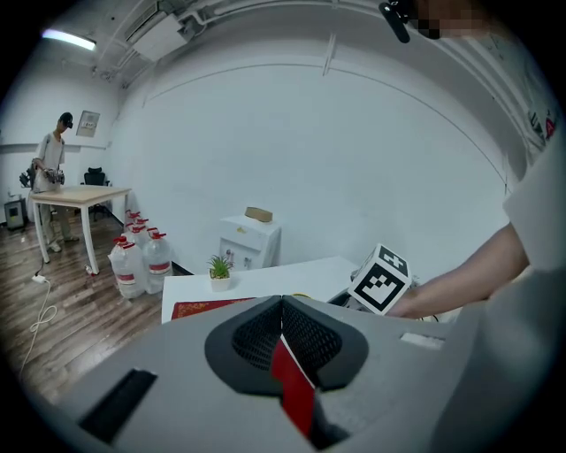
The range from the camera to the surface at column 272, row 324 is 8.8 centimetres.
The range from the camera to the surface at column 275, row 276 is 47.2 centimetres.
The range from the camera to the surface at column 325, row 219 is 88.4 centimetres.
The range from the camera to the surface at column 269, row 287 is 40.4 centimetres.
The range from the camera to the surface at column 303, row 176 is 86.2 centimetres.
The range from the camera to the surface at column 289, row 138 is 83.2 centimetres.
